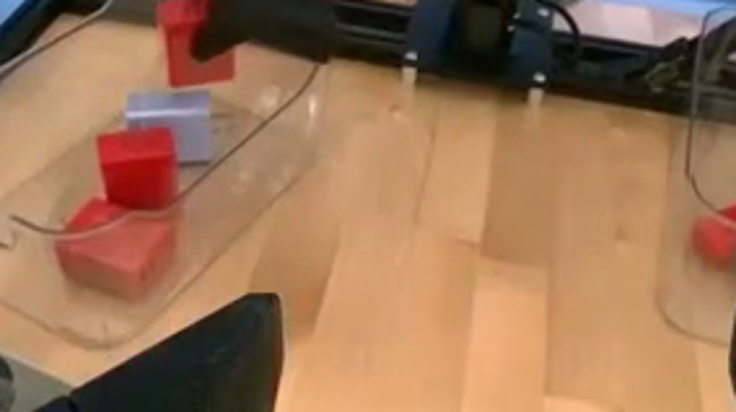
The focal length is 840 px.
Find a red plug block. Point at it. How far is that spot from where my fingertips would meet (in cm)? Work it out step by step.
Where the fingertips would meet: at (502, 333), depth ≈ 11.0 cm
Red plug block: at (115, 260), depth ≈ 48.7 cm
Forward = object depth − fingertip depth = 48.7 − 11.0 = 37.7 cm
Right of the fingertips ≈ -19.0 cm
Down from the fingertips ≈ 2.4 cm
Distance = √(forward² + right² + down²) = √(37.7² + (-19.0)² + 2.4²) = 42.3 cm
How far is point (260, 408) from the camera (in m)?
0.098
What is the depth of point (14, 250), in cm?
46.9
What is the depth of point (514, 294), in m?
0.543
